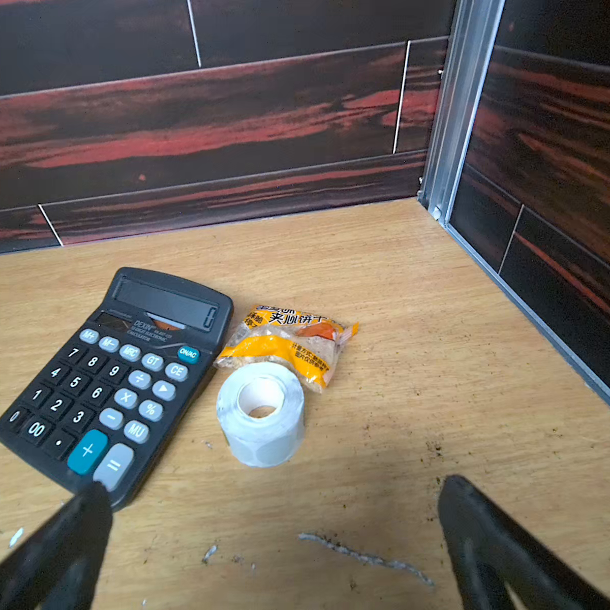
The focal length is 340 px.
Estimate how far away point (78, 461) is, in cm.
19.9
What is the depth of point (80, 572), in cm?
8.1
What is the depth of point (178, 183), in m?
0.424
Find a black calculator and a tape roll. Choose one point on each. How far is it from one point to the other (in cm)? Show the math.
Black calculator: at (90, 424), depth ≈ 21.5 cm
Tape roll: at (259, 397), depth ≈ 20.6 cm
Offset in the image plane ≈ 10.9 cm
Depth offset = 21.5 − 20.6 = 0.9 cm
Straight-line distance = √(offset in the image plane² + depth offset²) = √(10.9² + 0.9²) = 10.9 cm
